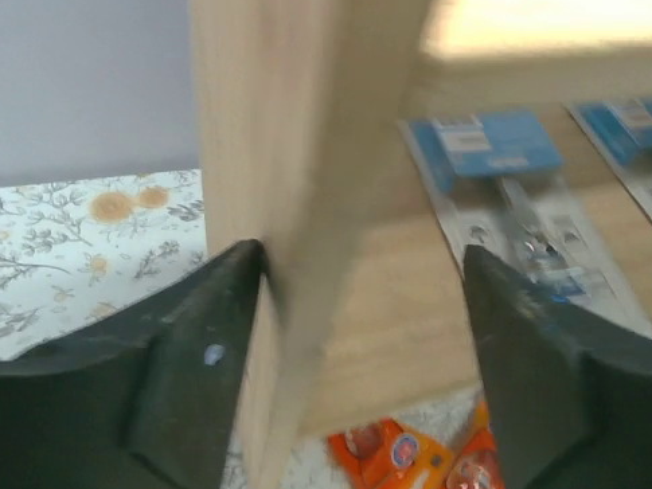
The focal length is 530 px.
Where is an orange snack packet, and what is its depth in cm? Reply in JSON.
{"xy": [395, 465], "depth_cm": 41.0}
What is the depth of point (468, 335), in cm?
28.0
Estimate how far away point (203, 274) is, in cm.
11.5
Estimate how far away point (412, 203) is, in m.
0.327
